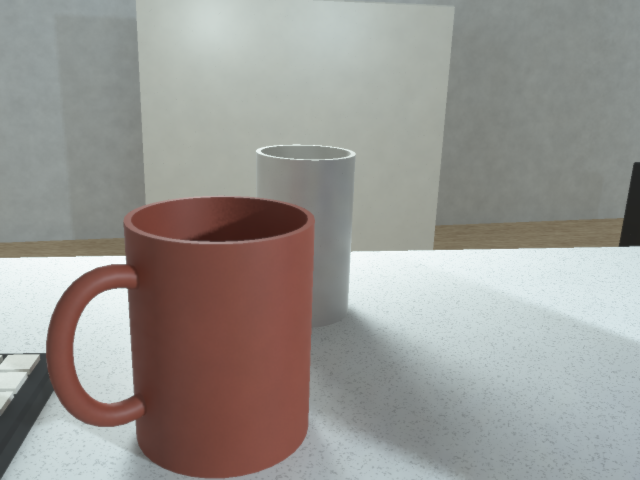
- Tell me if point (481,288) is nearer to the camera than 67 centimetres. Return a boolean.
= true
- If I'm looking through this camera, how far away is point (121,353) in centimeters? A rough figure will do.
= 37
- Which one is more in the foreground, point (352,137) or the mug @ (205,333)?
= mug @ (205,333)
- Compute the depth of point (634,79) in camera coordinates. [centimeters] A rough figure will do.
= 323
- Is it the case that point (269,432) lies farther from the camera than point (621,303)? Return a boolean.
= false
- What's the range from the camera to point (43,94) in centimeters? A rough figure will do.
= 255
- If you measured straight from point (634,79) to the mug @ (205,333) with a ruler, what would you get in centimeters? A rough figure will do.
= 354
